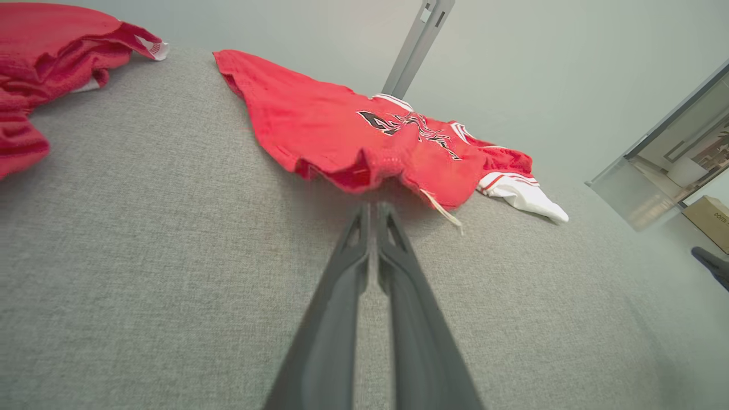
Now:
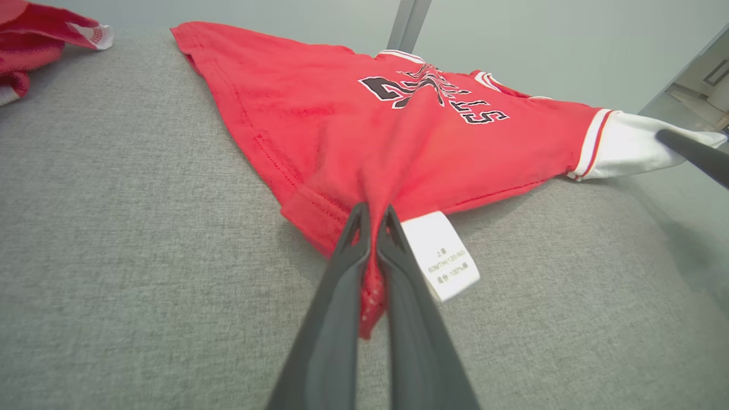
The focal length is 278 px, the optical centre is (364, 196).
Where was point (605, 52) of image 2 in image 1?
[567, 121]
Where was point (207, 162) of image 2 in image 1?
[239, 157]
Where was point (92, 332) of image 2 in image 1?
[156, 254]
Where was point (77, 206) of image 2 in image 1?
[146, 172]
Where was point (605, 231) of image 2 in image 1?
[529, 254]
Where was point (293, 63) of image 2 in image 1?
[306, 95]
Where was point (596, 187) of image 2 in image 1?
[529, 222]
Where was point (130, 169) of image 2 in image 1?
[183, 154]
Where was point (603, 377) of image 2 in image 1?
[507, 349]
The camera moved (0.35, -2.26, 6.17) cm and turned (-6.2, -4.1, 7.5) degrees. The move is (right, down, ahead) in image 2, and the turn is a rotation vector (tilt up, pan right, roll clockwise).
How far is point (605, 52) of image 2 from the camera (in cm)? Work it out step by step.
Same point in image 1: (567, 121)
Lens distortion: too large to triangulate
Estimated depth ≈ 77.0 cm
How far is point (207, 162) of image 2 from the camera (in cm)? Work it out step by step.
Same point in image 1: (239, 157)
Lens distortion: small
With the camera's turn undone = (239, 157) rotated by (6.2, 4.1, -7.5) degrees = (254, 143)
Disparity in x = 254 − 207 = 47 px
Pixels from centre = 254 − 364 = -110 px
Depth = (focal length × move right − pixels from centre × move ahead) ÷ disparity = (278 × 0.35 − (-110) × 6.17) ÷ 47 = (97.3 − (-678.7)) ÷ 47 = 776 ÷ 47 = 16.5 cm
